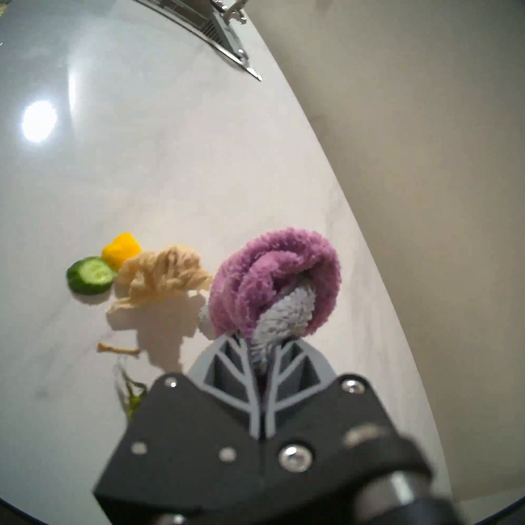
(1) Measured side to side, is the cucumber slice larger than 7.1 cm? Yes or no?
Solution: No.
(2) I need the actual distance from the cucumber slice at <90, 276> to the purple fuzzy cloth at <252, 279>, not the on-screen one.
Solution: Around 12.1 cm, point to point.
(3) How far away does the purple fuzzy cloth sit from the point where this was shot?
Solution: The depth is 9.6 cm.
